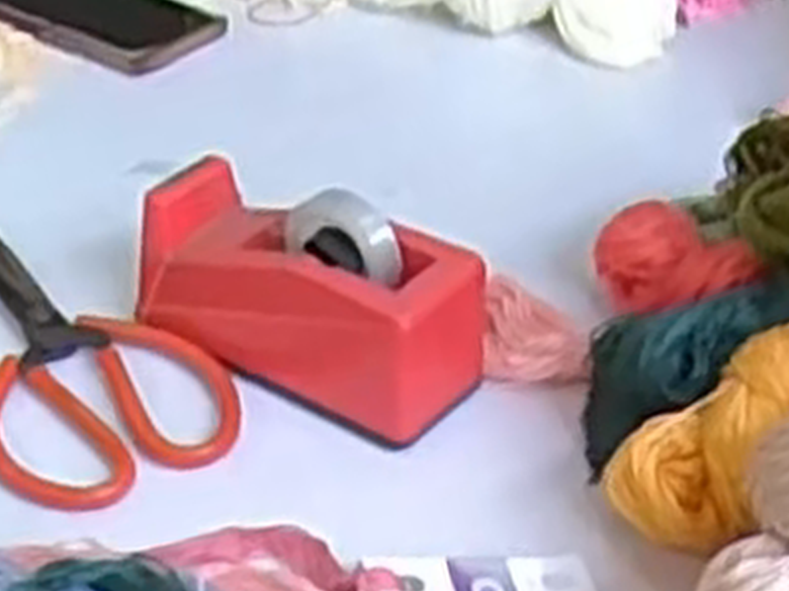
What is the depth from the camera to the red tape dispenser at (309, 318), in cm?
65.4
